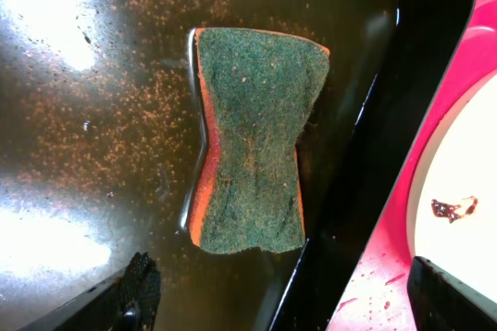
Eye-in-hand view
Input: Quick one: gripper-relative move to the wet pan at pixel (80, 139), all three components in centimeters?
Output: Left 8.6 centimeters, then up 2.7 centimeters, then forward 4.8 centimeters
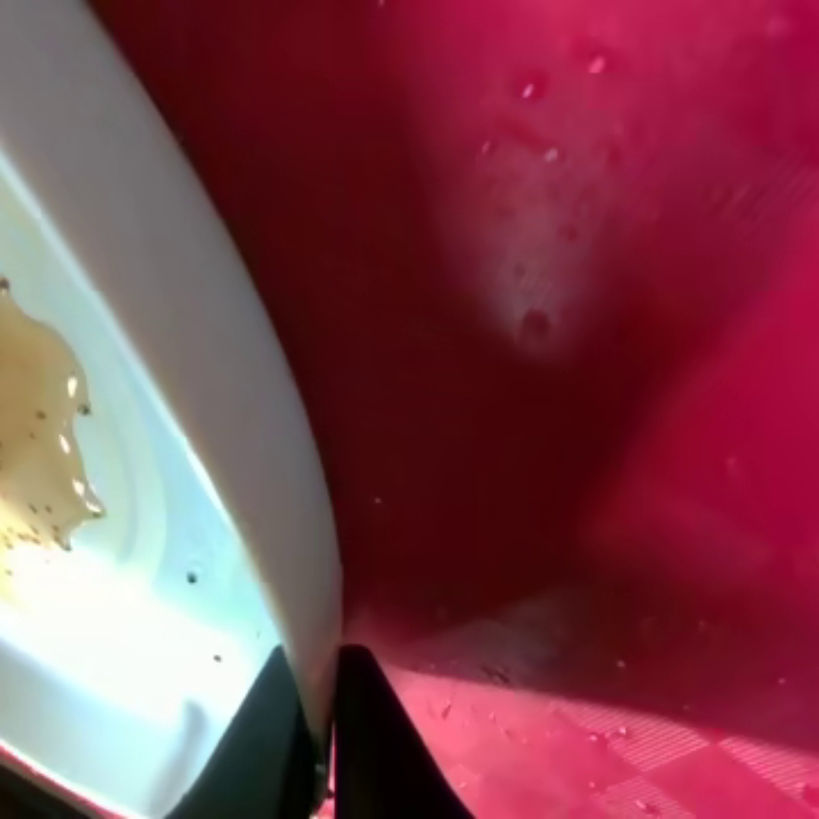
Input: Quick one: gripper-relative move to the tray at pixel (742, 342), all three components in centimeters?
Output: Right 2.8 centimeters, then up 5.5 centimeters, then back 2.5 centimeters
